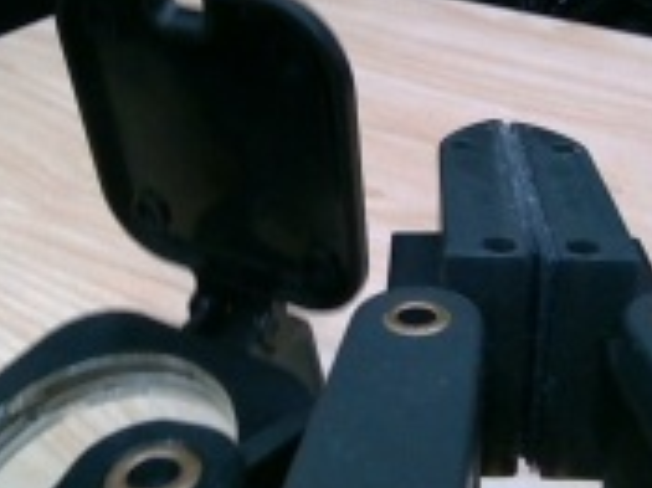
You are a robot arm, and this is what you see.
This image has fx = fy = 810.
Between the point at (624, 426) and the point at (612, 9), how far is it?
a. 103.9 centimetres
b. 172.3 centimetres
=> b
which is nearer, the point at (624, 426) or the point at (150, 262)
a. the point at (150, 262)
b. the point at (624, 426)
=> b
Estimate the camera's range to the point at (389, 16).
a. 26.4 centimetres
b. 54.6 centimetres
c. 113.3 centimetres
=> b
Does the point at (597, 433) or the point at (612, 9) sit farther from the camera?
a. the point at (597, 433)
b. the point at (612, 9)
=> b
